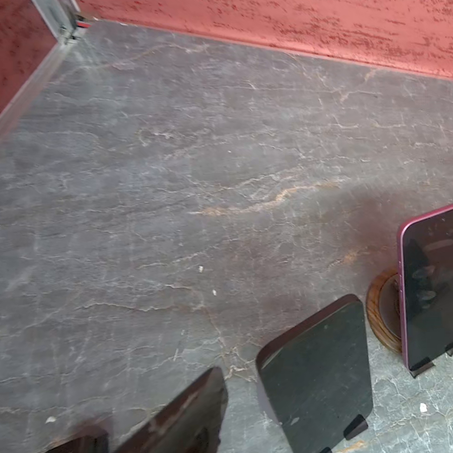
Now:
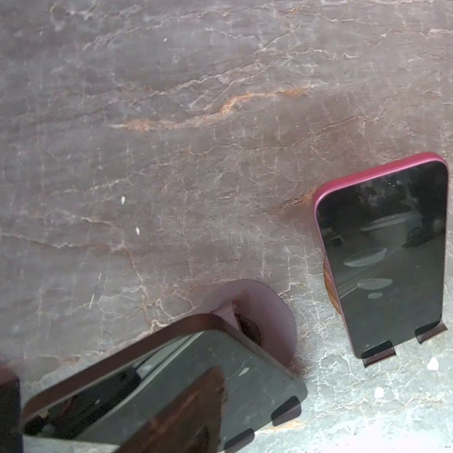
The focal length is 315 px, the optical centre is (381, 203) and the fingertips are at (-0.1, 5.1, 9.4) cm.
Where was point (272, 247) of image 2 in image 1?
[324, 297]
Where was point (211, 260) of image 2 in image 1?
[277, 311]
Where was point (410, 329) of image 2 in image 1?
[442, 347]
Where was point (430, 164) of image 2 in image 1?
out of view
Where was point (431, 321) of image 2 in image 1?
out of view
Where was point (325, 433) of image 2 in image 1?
[386, 449]
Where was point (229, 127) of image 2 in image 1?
[283, 210]
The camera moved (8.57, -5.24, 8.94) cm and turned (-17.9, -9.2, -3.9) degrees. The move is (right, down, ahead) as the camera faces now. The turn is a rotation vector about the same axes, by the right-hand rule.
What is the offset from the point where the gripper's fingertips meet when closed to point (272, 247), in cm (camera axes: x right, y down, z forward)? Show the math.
Same point in image 1: (324, 297)
Lens distortion: small
With the camera's turn undone = (324, 297) rotated by (17.9, 9.2, 3.9) degrees = (374, 193)
Shift in x = 374 − 272 = 102 px
Pixels from centre = 374 − 381 = -7 px
Depth = (focal length × move right − pixels from centre × move ahead) ÷ shift = (315 × 8.57 − (-7) × 8.94) ÷ 102 = (2699.55 − (-62.58)) ÷ 102 = 2762.13 ÷ 102 = 27.1 cm
Right of the camera ≈ -9.4 cm
Down from the camera ≈ 3.6 cm
From the fingertips = (right, down, depth) − fingertips = (-9.4, 3.6, 27.1) − (-0.1, 5.1, 9.4) = (-9.3, -1.5, 17.7) cm
Between the fingers? no
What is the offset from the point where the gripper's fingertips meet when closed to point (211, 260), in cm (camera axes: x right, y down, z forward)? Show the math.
Same point in image 1: (277, 311)
Lens distortion: small
With the camera's turn undone = (277, 311) rotated by (17.9, 9.2, 3.9) degrees = (332, 202)
Shift in x = 332 − 211 = 121 px
Pixels from centre = 332 − 381 = -49 px
Depth = (focal length × move right − pixels from centre × move ahead) ÷ shift = (315 × 8.57 − (-49) × 8.94) ÷ 121 = (2699.55 − (-438.06)) ÷ 121 = 3137.61 ÷ 121 = 25.9 cm
Right of the camera ≈ -14.0 cm
Down from the camera ≈ 4.5 cm
From the fingertips = (right, down, depth) − fingertips = (-14.0, 4.5, 25.9) − (-0.1, 5.1, 9.4) = (-13.9, -0.6, 16.5) cm
Between the fingers? no
